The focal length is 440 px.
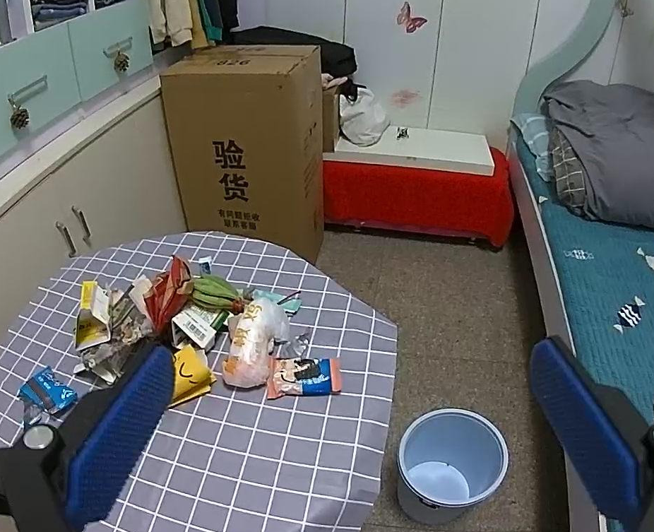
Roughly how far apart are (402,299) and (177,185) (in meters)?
0.92

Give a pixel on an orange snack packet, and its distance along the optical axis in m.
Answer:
(304, 376), 0.521 m

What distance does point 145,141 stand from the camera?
122.3cm

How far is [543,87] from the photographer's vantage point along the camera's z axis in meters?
1.57

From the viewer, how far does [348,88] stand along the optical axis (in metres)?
1.65

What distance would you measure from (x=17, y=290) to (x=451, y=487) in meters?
1.18

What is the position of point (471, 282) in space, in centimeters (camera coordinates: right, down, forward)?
(57.1, 7.4, 166.0)

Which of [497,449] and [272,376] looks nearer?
[272,376]

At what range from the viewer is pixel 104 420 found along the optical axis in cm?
8.3

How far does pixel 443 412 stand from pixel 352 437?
0.56 meters

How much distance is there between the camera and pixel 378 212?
5.776ft

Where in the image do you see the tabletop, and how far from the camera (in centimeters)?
(234,463), 43.9 centimeters

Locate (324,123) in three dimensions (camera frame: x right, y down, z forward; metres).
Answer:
(-0.012, -0.541, 1.600)

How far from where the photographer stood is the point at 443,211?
1697 mm

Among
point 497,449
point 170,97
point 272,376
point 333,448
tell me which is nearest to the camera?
point 333,448

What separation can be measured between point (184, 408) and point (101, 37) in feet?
3.54

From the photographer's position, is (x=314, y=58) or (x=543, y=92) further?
(x=543, y=92)

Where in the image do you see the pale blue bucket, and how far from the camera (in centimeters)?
(451, 463), 107.4 centimeters

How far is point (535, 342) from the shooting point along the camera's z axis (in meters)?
1.41

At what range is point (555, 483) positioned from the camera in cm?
100.3
